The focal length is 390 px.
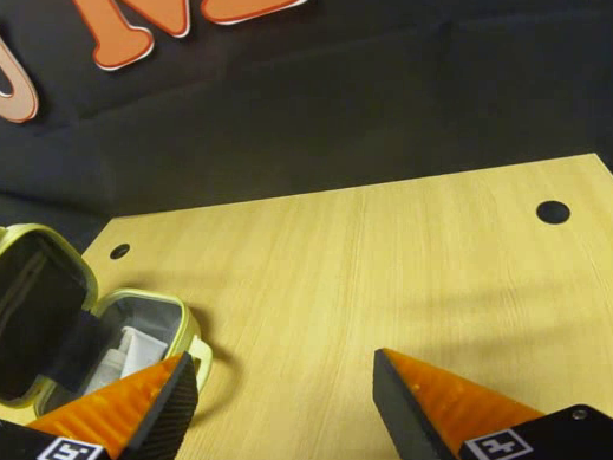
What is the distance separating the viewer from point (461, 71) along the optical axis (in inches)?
17.77

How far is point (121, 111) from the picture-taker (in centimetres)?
56.6

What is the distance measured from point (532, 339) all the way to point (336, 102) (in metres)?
0.444

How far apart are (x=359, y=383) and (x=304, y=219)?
13.83 inches

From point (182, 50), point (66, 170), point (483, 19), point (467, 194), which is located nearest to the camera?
point (483, 19)

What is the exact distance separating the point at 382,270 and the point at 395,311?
80 mm

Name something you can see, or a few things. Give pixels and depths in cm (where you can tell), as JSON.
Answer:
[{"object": "table", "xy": [411, 291], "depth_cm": 47.5}, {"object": "lid", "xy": [11, 326]}]

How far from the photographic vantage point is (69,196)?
30.82 inches

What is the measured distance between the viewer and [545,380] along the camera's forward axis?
1.026 feet

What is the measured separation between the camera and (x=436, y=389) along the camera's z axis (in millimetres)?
116

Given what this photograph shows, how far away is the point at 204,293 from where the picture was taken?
0.595 metres

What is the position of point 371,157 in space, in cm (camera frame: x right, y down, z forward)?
(10.9, -13.3, 60.9)

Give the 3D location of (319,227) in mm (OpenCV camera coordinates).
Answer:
(22, -4, 632)

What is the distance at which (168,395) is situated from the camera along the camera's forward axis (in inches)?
4.48

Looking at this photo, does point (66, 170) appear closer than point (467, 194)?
No

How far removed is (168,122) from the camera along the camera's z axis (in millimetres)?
581

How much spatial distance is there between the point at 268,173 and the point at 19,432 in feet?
2.050

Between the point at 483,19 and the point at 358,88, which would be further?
the point at 358,88
